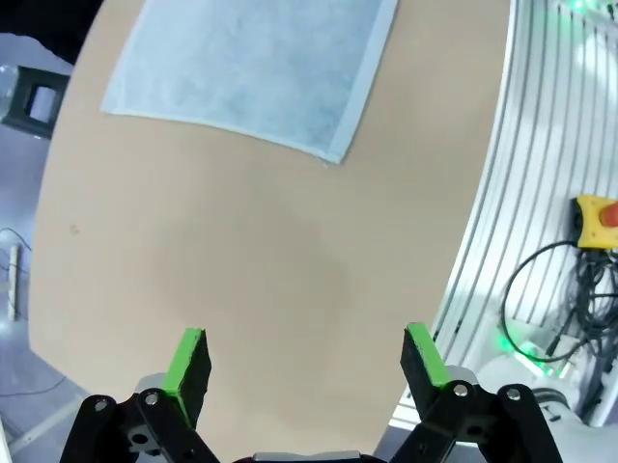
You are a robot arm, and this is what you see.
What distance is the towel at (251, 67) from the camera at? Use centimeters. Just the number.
37.9
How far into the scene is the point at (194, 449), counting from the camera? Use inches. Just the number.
2.9
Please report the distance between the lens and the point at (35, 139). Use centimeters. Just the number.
142.7
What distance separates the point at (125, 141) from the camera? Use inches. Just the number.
16.1
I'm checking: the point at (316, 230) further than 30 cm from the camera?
Yes.
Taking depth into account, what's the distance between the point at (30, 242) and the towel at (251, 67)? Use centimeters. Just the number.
181.3
